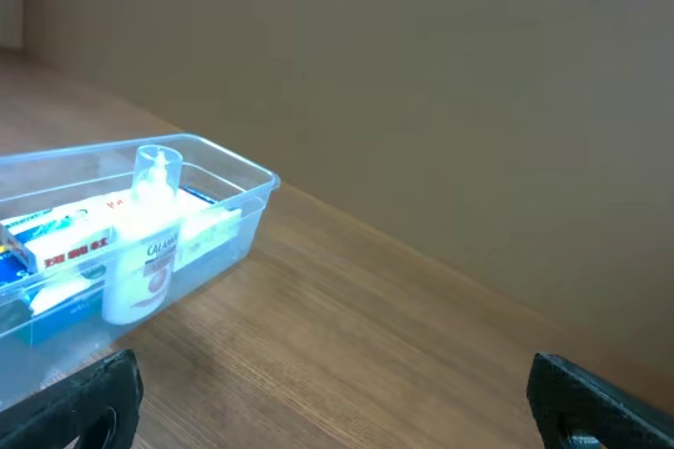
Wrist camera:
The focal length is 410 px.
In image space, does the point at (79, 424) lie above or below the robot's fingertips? below
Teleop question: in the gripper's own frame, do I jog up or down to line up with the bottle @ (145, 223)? down
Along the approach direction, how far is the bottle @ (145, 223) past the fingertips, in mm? roughly 201 mm
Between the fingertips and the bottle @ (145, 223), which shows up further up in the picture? the bottle @ (145, 223)
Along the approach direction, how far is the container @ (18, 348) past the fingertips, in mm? roughly 102 mm
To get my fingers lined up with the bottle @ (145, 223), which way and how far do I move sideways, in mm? left by 151 mm
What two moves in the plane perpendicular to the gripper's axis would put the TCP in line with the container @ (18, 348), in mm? left by 184 mm and down by 86 mm
